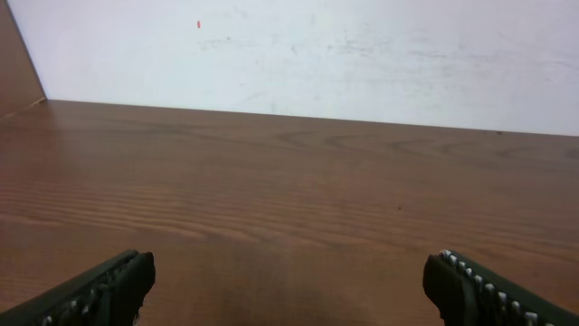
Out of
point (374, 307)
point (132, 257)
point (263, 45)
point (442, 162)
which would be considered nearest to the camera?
point (132, 257)

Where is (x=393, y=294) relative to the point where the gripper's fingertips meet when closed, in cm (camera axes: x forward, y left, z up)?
(17.9, -9.6, -8.9)

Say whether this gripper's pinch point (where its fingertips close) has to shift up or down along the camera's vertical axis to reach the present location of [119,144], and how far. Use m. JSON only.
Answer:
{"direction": "up", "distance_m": 0.065}

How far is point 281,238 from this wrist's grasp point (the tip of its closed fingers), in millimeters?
237

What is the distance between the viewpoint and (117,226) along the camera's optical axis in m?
0.33

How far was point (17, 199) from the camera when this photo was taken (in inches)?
14.08

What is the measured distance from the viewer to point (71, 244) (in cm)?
30.4

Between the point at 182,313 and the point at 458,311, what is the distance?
233 millimetres

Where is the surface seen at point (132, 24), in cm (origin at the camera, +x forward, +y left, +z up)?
(54.6, 29.9, 26.0)

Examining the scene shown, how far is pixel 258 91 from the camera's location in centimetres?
59.5

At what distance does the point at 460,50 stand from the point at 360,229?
41.6cm

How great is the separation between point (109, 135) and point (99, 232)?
0.25 m

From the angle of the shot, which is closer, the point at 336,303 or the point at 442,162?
the point at 336,303

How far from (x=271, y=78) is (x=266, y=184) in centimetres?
26.0

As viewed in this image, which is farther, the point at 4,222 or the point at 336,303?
the point at 4,222

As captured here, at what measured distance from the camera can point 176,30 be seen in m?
0.55

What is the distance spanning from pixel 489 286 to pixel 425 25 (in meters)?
0.56

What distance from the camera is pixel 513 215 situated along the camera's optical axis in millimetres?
382

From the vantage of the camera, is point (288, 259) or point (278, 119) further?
point (278, 119)

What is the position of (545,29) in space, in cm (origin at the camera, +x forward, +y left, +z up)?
(51.5, -45.0, 23.7)

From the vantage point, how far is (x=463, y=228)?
1.164ft

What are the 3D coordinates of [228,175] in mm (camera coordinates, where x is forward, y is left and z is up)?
(424, 91, -17)

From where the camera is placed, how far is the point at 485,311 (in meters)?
0.07

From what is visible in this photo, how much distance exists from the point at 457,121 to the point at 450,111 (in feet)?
0.10

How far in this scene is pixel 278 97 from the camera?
0.60 metres

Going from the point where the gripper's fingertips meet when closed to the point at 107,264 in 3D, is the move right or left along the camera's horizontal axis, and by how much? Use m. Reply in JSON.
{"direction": "left", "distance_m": 0.049}

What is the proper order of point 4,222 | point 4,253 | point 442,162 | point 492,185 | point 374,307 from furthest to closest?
point 442,162 > point 492,185 > point 4,222 > point 4,253 > point 374,307
